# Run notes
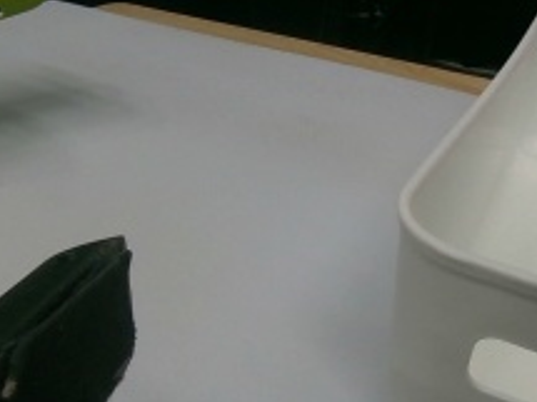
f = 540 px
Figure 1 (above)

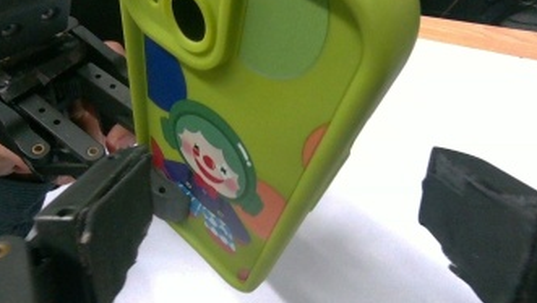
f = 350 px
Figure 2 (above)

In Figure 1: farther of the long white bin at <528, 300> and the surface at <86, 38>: The surface at <86, 38>
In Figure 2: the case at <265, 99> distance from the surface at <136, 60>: 1.7 inches
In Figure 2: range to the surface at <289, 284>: 9.8 inches
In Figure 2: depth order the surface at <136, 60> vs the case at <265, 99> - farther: The surface at <136, 60>
